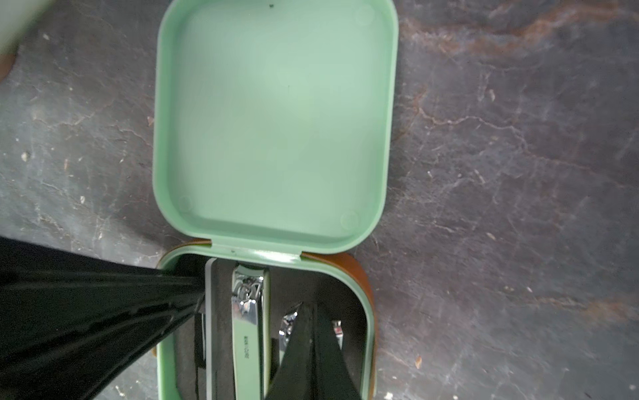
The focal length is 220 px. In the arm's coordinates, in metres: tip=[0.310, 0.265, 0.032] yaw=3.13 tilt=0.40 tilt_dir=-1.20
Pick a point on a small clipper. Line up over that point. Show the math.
Small clipper: pixel (251, 285)
Going straight down, the gripper lands at: (319, 305)
Gap right in the picture ≈ -0.032 m
Gap up in the picture ≈ 0.010 m
Picture right, in the arm's axes = (cos(yaw), sin(yaw)) = (cos(3.13), sin(3.13)) = (-1.000, 0.012)
Picture up, in the arm's axes = (-sin(yaw), cos(yaw)) = (-0.012, -1.000)
Move = gap right · picture right + gap up · picture up = -0.032 · (-1.000, 0.012) + 0.010 · (-0.012, -1.000) = (0.032, -0.010) m
New position = tip + move = (0.310, 0.265) + (0.032, -0.010) = (0.342, 0.255) m
Length of the move = √(0.032² + (-0.010)²) = 0.034 m
Already lined up (within 0.02 m)? 0.034 ≥ 0.02, so no
